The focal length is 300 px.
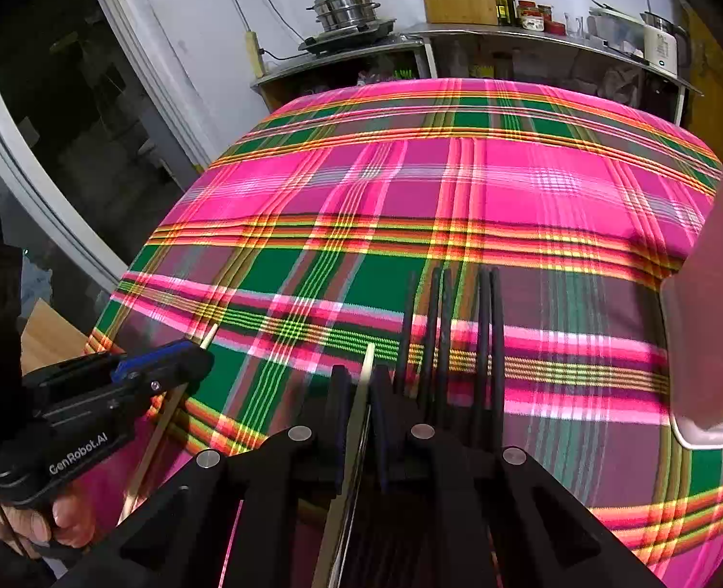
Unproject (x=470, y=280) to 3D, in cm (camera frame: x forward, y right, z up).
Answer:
(14.3, 5.5, 0.7)

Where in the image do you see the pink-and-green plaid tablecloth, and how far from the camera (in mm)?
(503,185), 175 mm

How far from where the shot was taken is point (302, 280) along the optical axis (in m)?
0.175

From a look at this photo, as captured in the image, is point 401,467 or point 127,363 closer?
point 401,467

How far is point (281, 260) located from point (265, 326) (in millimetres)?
50

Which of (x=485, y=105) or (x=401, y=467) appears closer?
(x=401, y=467)

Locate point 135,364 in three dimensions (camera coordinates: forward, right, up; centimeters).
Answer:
(12.1, -12.1, -3.7)

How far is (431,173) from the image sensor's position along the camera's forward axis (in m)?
0.200

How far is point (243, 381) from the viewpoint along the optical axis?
0.477ft

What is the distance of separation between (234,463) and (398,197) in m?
0.180

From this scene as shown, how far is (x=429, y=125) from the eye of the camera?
0.249m

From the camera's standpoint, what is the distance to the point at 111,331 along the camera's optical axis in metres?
0.210

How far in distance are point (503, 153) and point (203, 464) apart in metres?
0.256

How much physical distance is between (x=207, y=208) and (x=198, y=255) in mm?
74

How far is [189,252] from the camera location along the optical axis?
232mm

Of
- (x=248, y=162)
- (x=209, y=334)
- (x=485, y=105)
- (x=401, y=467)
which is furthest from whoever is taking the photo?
(x=248, y=162)

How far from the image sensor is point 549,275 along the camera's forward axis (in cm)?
13.0

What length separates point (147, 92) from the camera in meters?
0.773
